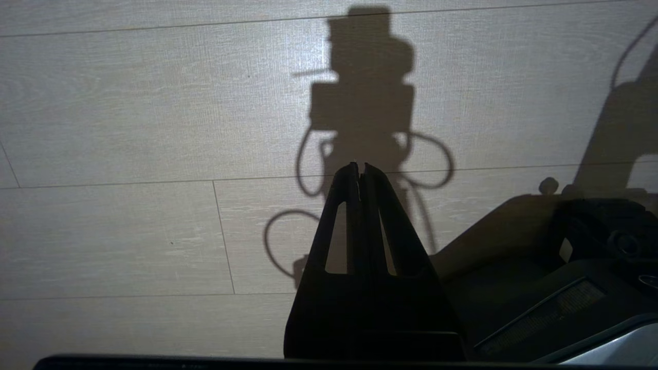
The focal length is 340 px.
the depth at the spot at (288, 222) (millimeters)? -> Its depth is about 481 millimeters.
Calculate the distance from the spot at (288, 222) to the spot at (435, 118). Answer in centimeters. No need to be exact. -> That's roughly 24 centimeters.
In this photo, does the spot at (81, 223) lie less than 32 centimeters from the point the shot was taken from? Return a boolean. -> False
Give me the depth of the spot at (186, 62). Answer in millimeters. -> It's 407 millimeters away.
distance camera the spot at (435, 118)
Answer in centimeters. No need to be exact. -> 43 centimeters from the camera.
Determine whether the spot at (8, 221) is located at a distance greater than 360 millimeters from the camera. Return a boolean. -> True
